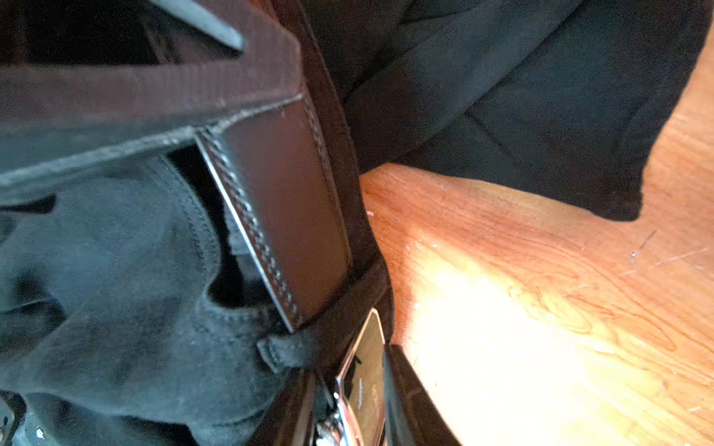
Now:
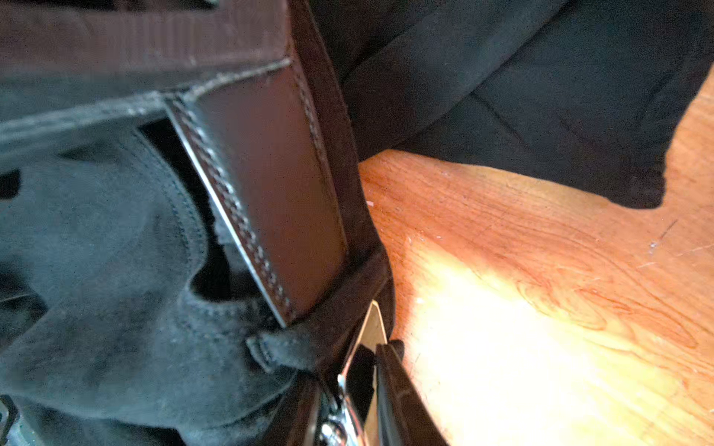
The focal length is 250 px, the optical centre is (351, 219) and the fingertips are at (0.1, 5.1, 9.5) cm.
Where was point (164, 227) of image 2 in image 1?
[180, 238]
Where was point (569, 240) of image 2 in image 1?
[556, 249]
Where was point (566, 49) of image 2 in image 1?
[554, 71]
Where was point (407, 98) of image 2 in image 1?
[405, 117]
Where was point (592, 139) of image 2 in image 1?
[576, 156]
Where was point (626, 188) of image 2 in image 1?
[607, 202]
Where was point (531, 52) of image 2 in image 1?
[521, 74]
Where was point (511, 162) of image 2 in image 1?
[502, 176]
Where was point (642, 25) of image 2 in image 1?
[621, 53]
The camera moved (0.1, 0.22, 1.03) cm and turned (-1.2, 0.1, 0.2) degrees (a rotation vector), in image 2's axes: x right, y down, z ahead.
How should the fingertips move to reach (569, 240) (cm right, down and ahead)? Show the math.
Same point in image 1: (556, 249)
Lens distortion: small
Corrected for the turn = (556, 249) rotated by (1.2, -0.1, -0.2) degrees = (555, 243)
Shift in x = 555 - 569 = -14 px
Pixels from centre = 555 - 351 = 204 px
Depth = (focal length · move right - pixels from centre · move ahead) / shift = (250 · 0.1 - 204 · 1.03) / (-14) = (25 - 210.12) / (-14) = -185.12 / (-14) = 13.2 cm
Right of the camera = (x - centre x) · depth / focal length = (569 - 351) · 13.2 / 250 = 11.5 cm
Down from the camera = (y - centre y) · depth / focal length = (240 - 219) · 13.2 / 250 = 1.1 cm
From the fingertips = (right, down, depth) - fingertips = (11.5, 1.1, 13.2) - (0.1, 5.1, 9.5) = (11.4, -4.0, 3.7) cm
Between the fingers? no
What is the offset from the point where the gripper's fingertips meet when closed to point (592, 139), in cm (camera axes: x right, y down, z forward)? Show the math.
Same point in image 1: (576, 156)
Lens distortion: small
Corrected for the turn = (576, 156) rotated by (1.2, -0.1, -0.2) degrees = (576, 150)
Shift in x = 576 - 592 = -16 px
Pixels from centre = 576 - 351 = 225 px
Depth = (focal length · move right - pixels from centre · move ahead) / shift = (250 · 0.1 - 225 · 1.03) / (-16) = (25 - 231.75) / (-16) = -206.75 / (-16) = 12.9 cm
Right of the camera ≈ 12.5 cm
Down from the camera ≈ -3.9 cm
From the fingertips = (right, down, depth) - fingertips = (12.5, -3.9, 12.9) - (0.1, 5.1, 9.5) = (12.4, -9.0, 3.4) cm
Between the fingers? no
